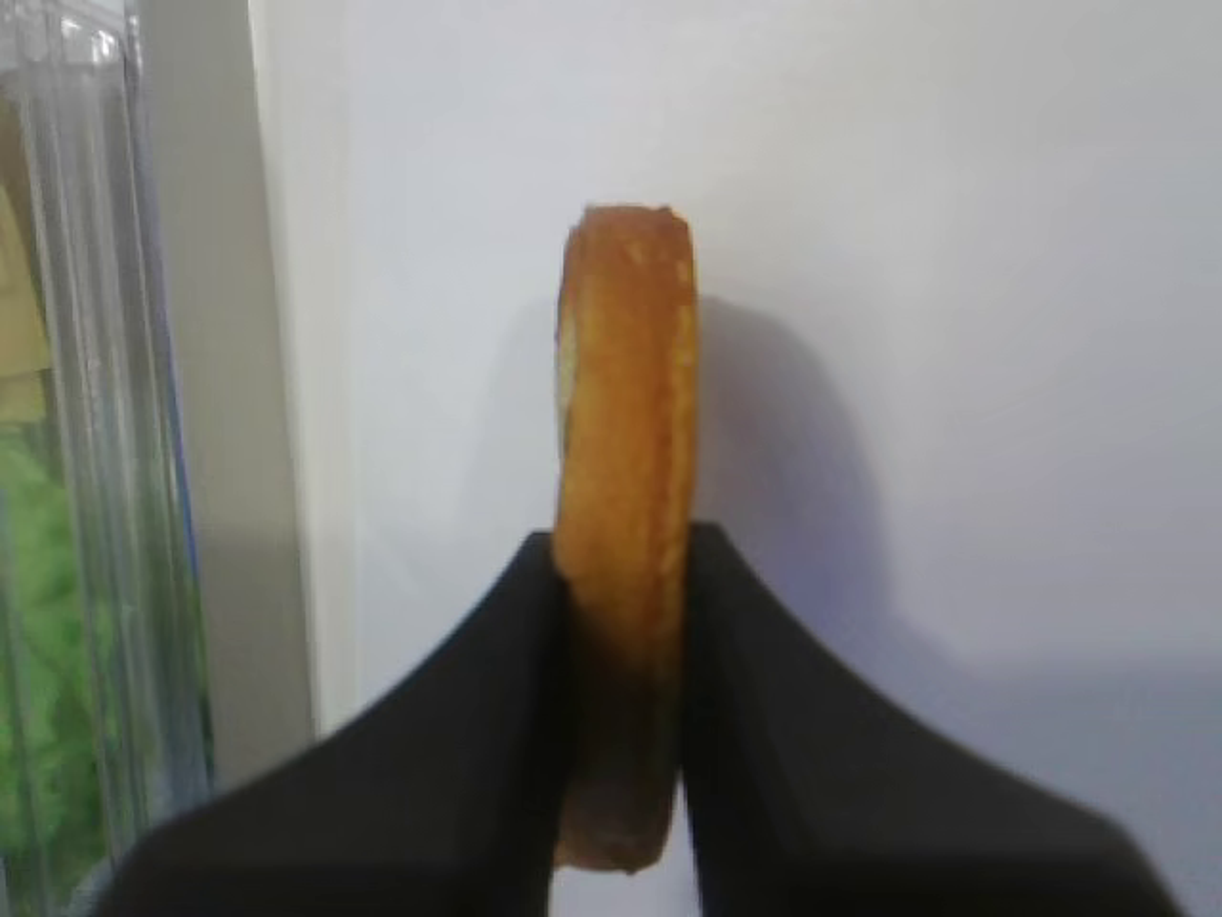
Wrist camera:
Give me the depth of the hamburger. Use a full sentence. From the viewpoint of this photo, the hamburger is 102 mm away.
Width across the hamburger, please. Use a full sentence. The width of the hamburger is 15 mm.
Length of the hamburger (longest side)? Use a full sentence. The length of the hamburger is about 80 mm.
